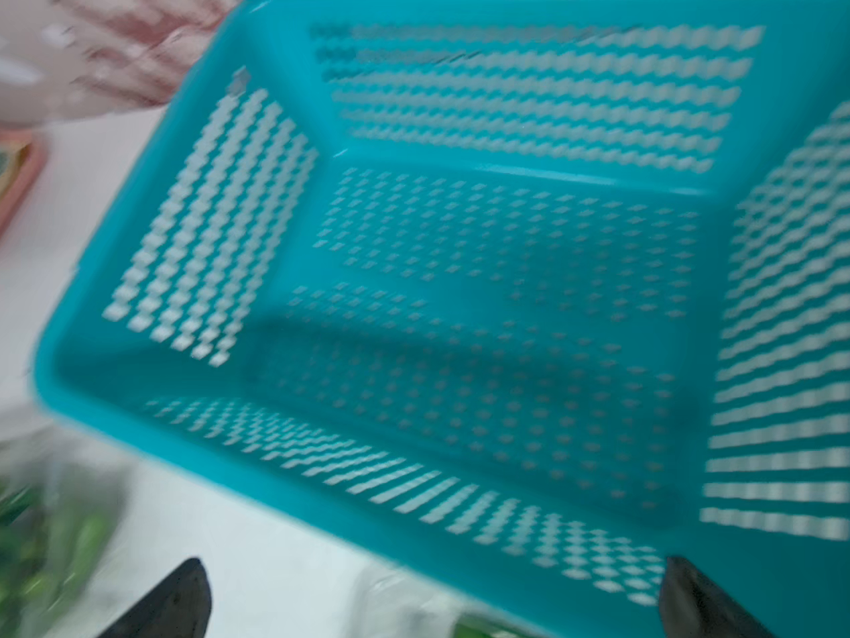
[INFO] the turquoise basket located at x=503, y=286 ahead of fingertips along the gripper's axis: 20.6 centimeters
[INFO] the turquoise basket located at x=503, y=286 side relative to gripper (left/right): right
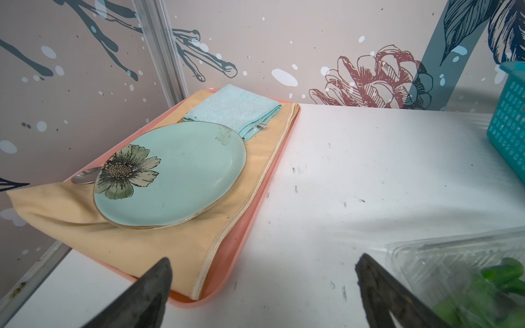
[INFO] the pale-blue cloth located at x=236, y=108 ahead of fingertips along the gripper's axis: 31.8 centimeters
[INFO] the pale-blue cloth located at x=236, y=108 side relative to gripper (left/right): left
